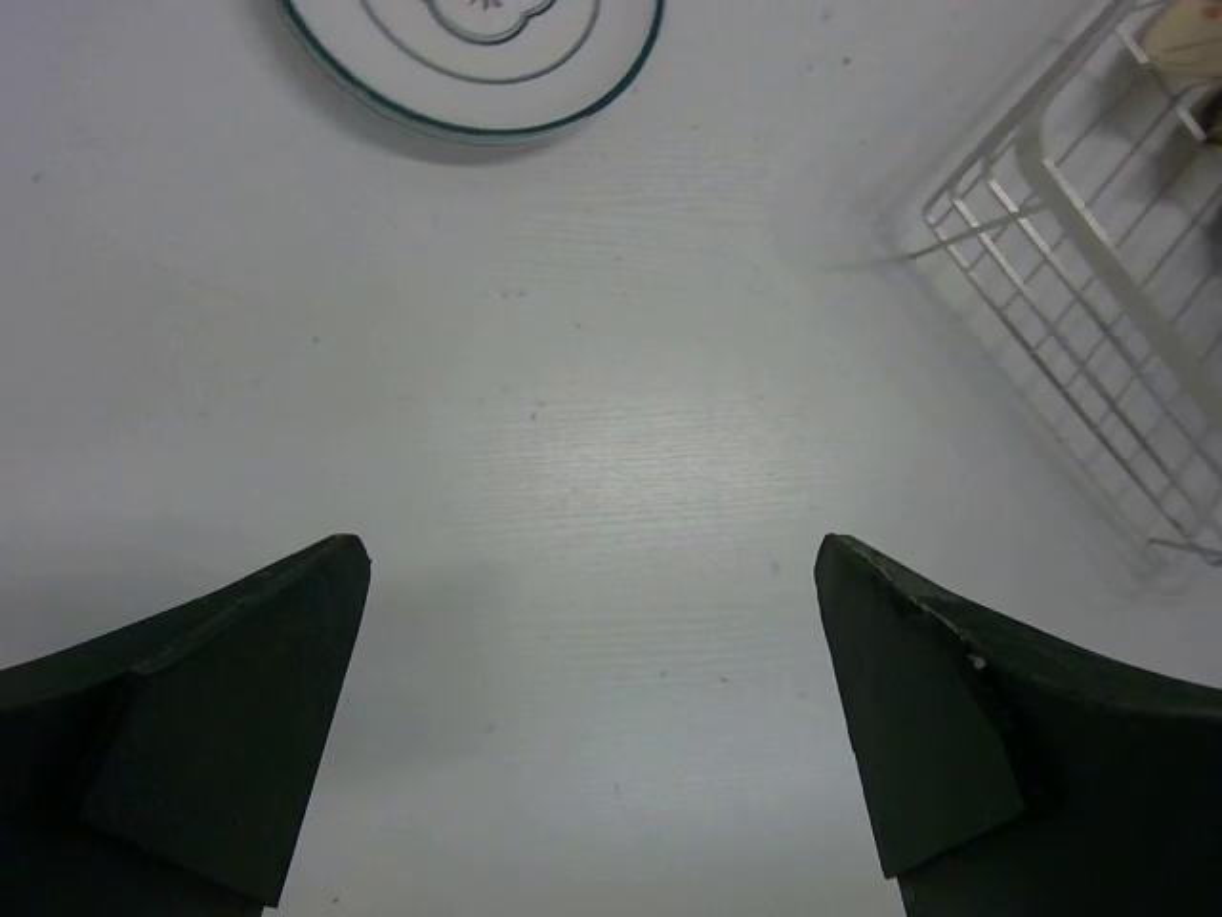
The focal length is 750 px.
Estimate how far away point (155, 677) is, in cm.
8.3
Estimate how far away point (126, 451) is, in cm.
29.4
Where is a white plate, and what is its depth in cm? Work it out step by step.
Position in the image: (485, 71)
Opposite edges: (331, 71), (638, 71)
Span in pixels = 638 - 331 = 307 px
Real span: about 13.7 cm
Depth = focal length * real span / span in pixels = 750 * 13.7 / 307 = 33.5 cm
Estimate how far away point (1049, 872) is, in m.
0.072
